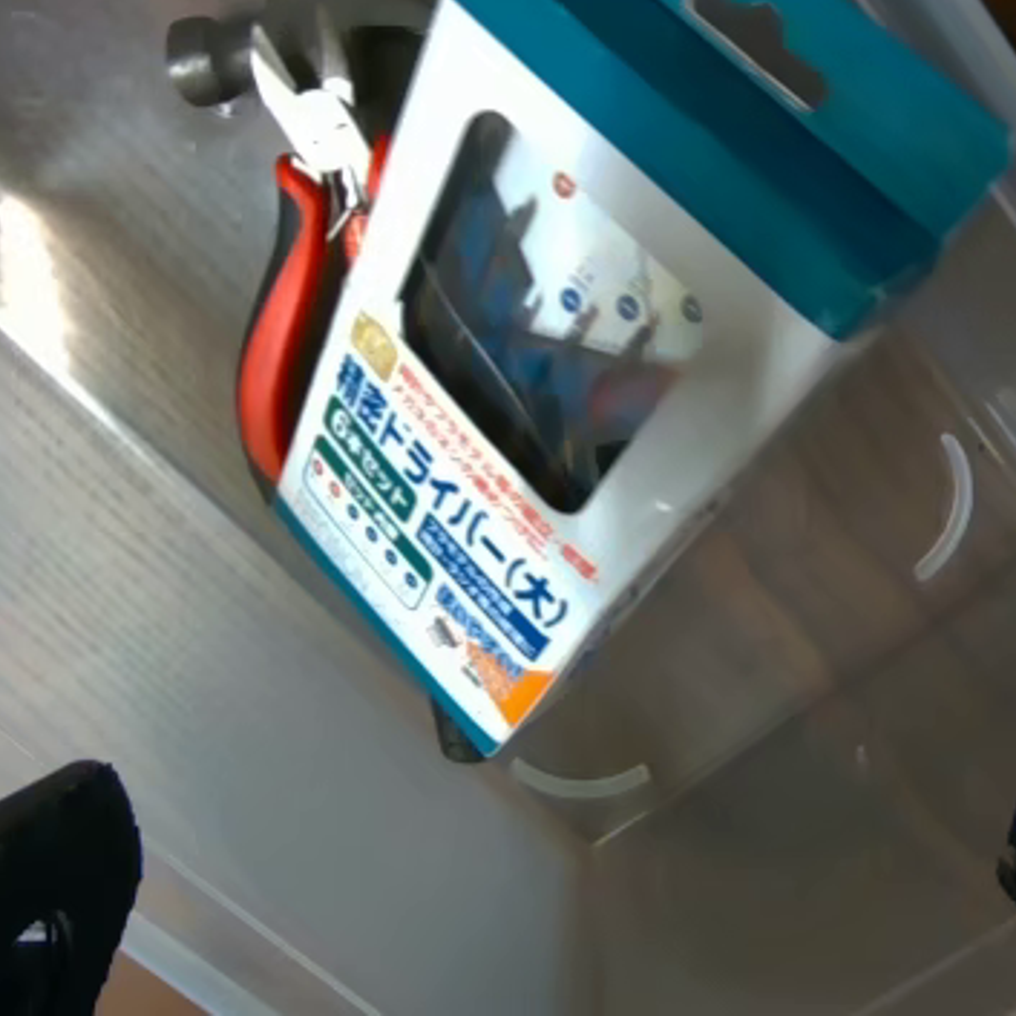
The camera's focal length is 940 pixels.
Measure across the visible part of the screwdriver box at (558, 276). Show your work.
Physical size ≈ 7.6 cm
Endpoints: (395, 131), (756, 452)
Apparent size = √((756 - 395)² + (452 - 131)²) = 483 px
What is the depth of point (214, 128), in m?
0.206
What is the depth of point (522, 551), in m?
0.173
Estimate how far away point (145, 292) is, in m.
0.219
